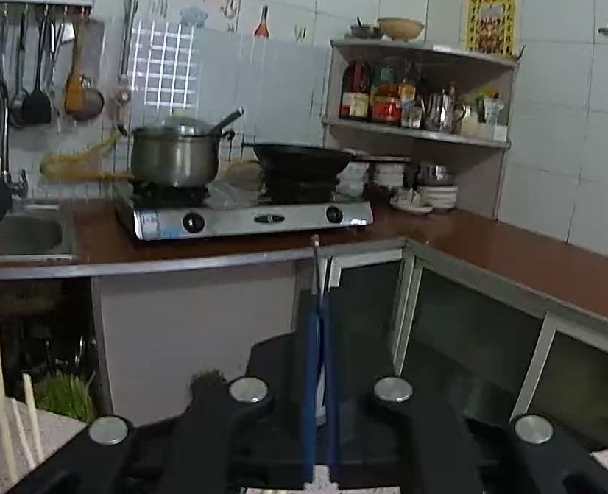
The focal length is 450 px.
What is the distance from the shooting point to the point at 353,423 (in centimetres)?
8.0

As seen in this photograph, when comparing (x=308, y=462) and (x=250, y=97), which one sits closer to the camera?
(x=308, y=462)

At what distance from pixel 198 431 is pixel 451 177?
1.98 meters

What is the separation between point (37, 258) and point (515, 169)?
1.66m

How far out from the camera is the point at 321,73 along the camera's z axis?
1.73 metres

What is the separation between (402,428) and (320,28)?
5.996ft

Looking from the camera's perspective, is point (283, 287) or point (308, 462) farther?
point (283, 287)

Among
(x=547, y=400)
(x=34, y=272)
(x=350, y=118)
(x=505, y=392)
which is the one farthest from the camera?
(x=350, y=118)

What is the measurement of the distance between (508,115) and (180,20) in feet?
4.29

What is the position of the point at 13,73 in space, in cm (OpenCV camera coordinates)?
(-88.2, -48.4, 108.4)

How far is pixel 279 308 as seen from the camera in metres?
1.31

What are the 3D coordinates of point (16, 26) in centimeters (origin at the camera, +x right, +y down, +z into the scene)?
(-88.4, -62.7, 104.8)

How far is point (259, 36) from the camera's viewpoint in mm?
1543

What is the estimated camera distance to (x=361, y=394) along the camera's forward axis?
0.09 meters

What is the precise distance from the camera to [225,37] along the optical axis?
58.11 inches

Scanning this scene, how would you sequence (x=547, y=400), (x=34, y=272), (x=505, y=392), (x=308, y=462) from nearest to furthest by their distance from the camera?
(x=308, y=462)
(x=34, y=272)
(x=547, y=400)
(x=505, y=392)

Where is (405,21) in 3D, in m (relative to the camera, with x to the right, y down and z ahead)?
(0.378, -0.824, 1.496)

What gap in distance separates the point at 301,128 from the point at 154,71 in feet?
2.10

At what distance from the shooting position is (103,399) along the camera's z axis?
106.7cm

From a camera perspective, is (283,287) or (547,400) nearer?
(547,400)

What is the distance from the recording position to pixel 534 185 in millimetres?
1581

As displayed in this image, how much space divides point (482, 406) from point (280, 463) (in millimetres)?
1366

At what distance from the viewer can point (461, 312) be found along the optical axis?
4.257ft
